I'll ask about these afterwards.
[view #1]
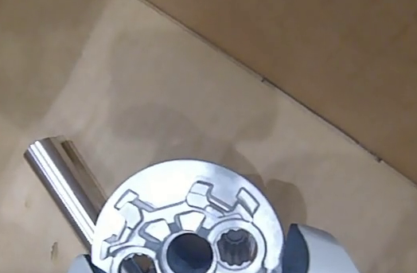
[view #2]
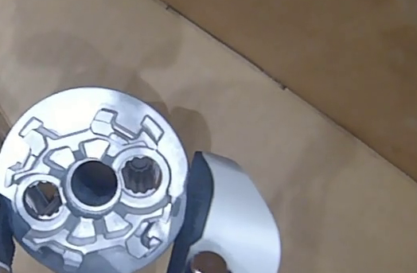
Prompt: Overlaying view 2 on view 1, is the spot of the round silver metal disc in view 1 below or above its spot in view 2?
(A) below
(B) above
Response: A

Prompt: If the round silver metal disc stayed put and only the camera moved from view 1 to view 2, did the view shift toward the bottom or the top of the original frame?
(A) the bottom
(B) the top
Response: A

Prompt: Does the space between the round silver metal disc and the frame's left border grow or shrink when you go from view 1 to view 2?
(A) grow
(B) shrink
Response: B

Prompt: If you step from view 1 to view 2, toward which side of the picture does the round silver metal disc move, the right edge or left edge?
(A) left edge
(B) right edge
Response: A

